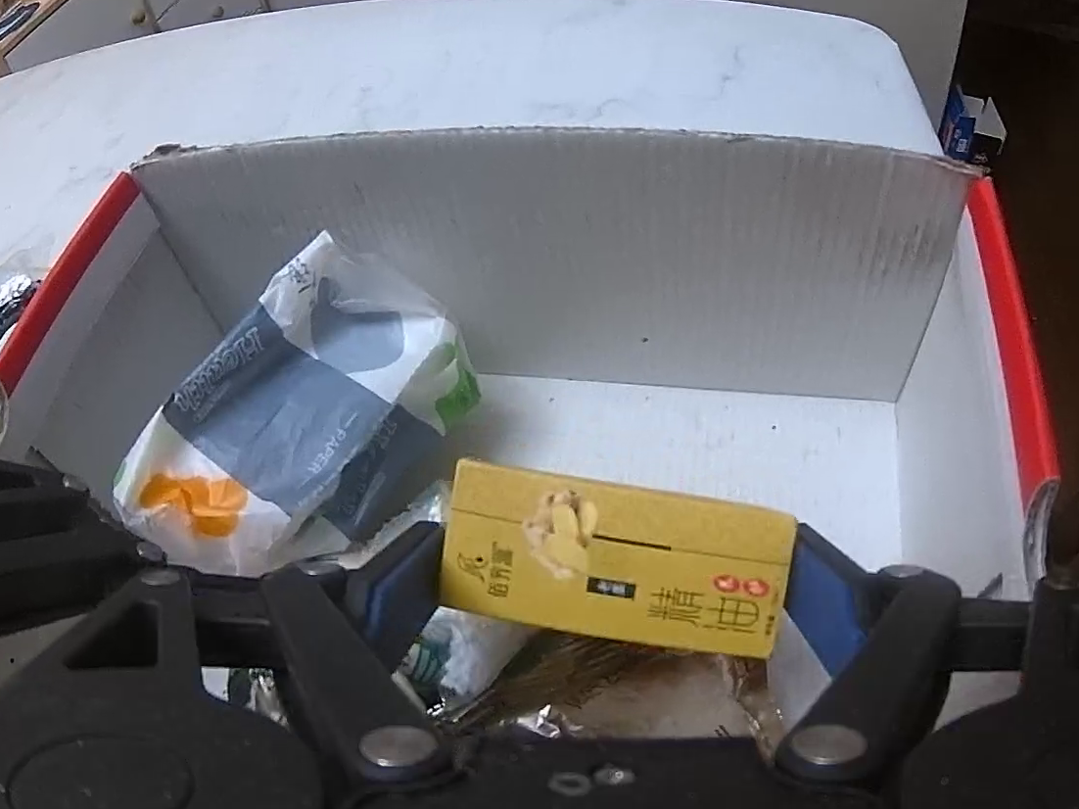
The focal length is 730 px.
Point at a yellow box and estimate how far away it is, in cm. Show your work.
Location: (558, 552)
Edges: (446, 533), (786, 589)
Size in pixels = √((786 − 446)² + (589 − 533)²) = 345 px
True size ≈ 6.3 cm
Distance from the camera = focal length × true size / size in pixels = 730 × 6.3 / 345 = 13.3 cm
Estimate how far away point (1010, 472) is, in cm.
13.4
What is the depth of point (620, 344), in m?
0.253
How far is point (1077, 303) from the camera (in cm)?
123.0
